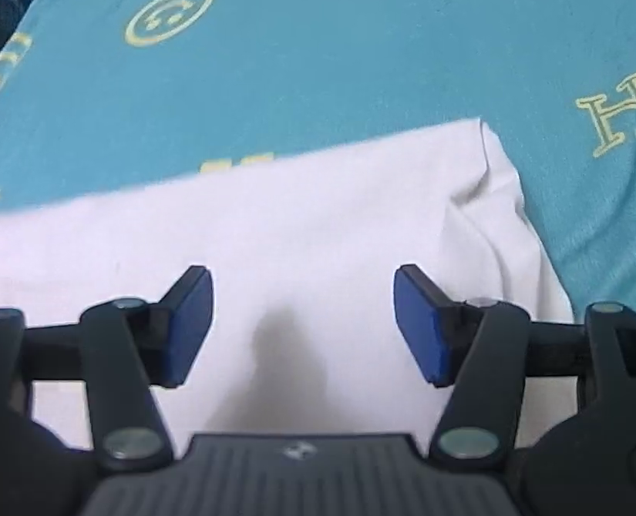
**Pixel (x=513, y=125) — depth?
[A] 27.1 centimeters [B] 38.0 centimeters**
A

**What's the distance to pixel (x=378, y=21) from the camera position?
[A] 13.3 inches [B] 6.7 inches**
A

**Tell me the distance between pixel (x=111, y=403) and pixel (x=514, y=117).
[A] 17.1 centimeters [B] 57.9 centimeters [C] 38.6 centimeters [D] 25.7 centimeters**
D

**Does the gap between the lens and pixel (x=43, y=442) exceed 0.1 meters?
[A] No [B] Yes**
A

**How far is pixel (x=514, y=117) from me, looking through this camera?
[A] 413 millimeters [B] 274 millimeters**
B

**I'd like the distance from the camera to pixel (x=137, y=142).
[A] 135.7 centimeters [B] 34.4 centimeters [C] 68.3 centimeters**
B

